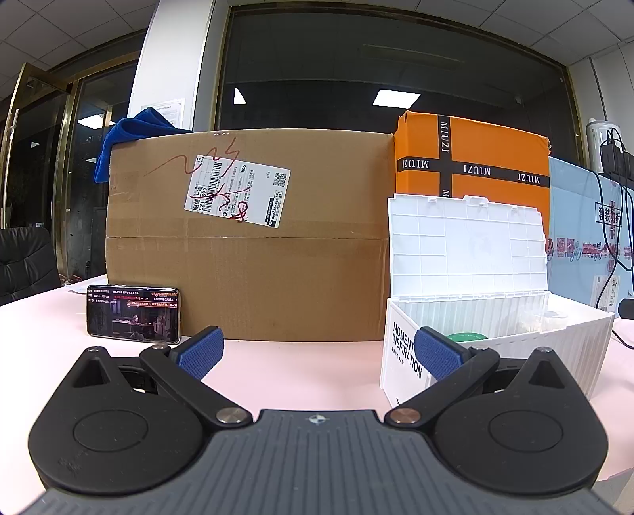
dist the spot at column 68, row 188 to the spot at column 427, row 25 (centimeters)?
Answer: About 370.3 cm, straight-line.
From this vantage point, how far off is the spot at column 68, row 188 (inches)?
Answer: The spot at column 68, row 188 sits about 81.2 in away.
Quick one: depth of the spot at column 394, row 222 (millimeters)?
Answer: About 277 mm.
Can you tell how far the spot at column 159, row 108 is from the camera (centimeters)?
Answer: 143.6 cm from the camera.
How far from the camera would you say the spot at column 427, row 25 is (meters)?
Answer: I'd say 1.922 m.
